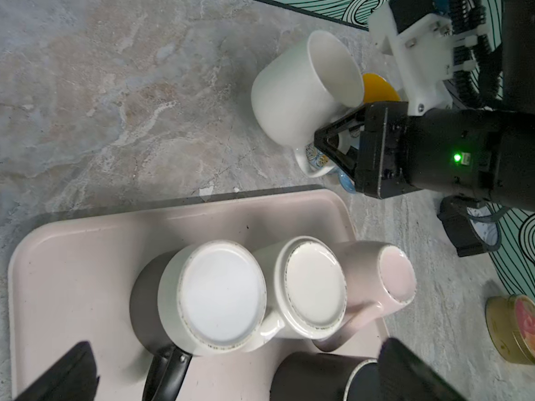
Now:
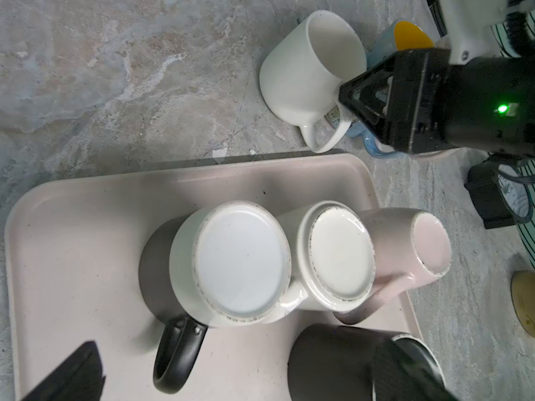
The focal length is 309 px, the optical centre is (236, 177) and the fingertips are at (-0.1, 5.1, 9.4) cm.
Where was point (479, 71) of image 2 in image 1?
[434, 121]
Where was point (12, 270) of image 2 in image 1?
[14, 305]
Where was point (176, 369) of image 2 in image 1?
[163, 395]
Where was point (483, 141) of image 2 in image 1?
[444, 185]
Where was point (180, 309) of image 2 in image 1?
[167, 340]
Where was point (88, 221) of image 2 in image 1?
[84, 258]
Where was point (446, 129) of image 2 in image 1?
[410, 175]
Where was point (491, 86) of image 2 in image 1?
[446, 136]
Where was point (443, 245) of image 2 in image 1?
[407, 276]
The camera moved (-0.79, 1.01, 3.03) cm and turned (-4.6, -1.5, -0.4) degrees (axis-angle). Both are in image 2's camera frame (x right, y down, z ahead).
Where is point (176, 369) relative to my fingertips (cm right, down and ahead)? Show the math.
Match in image 1: (163, 395)
Lens distortion: small, but non-square pixels can throw off triangulation
Depth by eye ≈ 19.0 cm
Right of the camera ≈ -3.7 cm
Down from the camera ≈ 11.0 cm
Offset = (right, down, depth) - fingertips = (-3.7, 11.0, 19.0) - (-0.1, 5.1, 9.4) = (-3.6, 5.9, 9.6) cm
Would the fingertips close on that exact spot? no
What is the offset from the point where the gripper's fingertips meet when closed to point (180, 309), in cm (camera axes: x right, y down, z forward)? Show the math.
Match in image 1: (167, 340)
Lens distortion: small
Without the rotation = (167, 340) rotated by (4.6, 1.5, 0.4) degrees = (177, 308)
Parallax in x = 177 - 180 = -3 px, too small to triangulate
Depth by eye ≈ 21.7 cm
Right of the camera ≈ -3.9 cm
Down from the camera ≈ 8.7 cm
Offset = (right, down, depth) - fingertips = (-3.9, 8.7, 21.7) - (-0.1, 5.1, 9.4) = (-3.8, 3.6, 12.3) cm
Would the fingertips close on that exact spot? no
